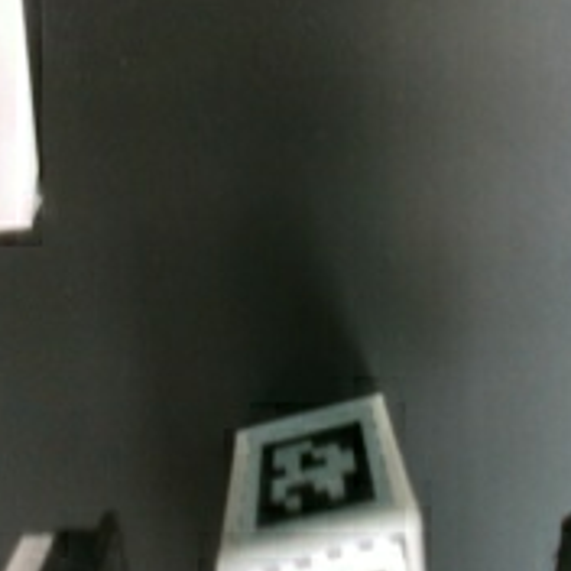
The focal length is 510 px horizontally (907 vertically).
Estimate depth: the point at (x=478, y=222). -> around 10.3 cm
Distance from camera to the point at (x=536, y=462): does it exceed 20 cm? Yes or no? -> no
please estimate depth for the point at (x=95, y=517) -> around 10.9 cm
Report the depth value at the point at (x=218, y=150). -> around 10.1 cm
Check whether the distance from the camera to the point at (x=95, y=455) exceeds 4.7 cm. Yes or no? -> yes
